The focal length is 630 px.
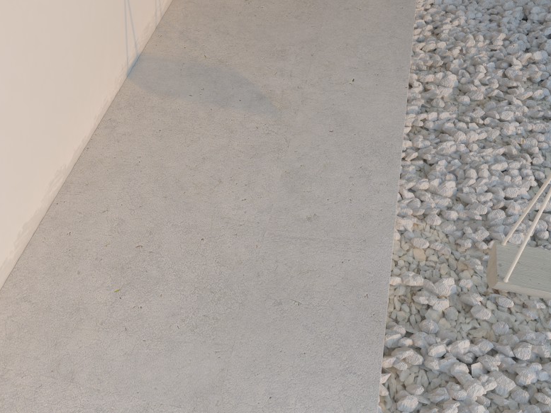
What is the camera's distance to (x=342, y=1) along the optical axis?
118 inches

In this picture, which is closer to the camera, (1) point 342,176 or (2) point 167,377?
(2) point 167,377

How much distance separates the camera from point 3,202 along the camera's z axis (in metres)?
1.66

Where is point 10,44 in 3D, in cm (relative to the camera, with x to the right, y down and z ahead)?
(-66, -40, 157)

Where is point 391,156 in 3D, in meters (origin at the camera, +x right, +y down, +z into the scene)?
(0.41, -0.17, 2.26)

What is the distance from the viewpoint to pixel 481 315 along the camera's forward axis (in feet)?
6.06

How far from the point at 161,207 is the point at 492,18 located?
76.3 inches

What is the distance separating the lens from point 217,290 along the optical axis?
179 centimetres

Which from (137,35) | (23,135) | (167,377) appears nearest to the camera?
(167,377)

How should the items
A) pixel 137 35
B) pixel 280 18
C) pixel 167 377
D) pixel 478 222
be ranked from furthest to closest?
pixel 280 18
pixel 137 35
pixel 478 222
pixel 167 377

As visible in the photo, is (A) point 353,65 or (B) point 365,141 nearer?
(B) point 365,141

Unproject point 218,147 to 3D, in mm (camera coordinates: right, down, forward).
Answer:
(-200, -206, 2216)

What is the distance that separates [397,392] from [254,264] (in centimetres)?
55

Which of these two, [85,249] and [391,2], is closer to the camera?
[85,249]

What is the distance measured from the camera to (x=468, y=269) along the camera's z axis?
1999 millimetres

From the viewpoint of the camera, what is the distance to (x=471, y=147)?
236cm

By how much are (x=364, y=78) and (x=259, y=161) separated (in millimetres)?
669

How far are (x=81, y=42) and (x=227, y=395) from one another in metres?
1.18

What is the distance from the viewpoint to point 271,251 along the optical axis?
6.26 feet

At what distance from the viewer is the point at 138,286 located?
1.78m

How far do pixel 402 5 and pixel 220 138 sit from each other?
1.29 metres

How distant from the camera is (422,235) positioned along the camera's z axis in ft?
6.83

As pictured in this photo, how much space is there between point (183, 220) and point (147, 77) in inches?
30.1
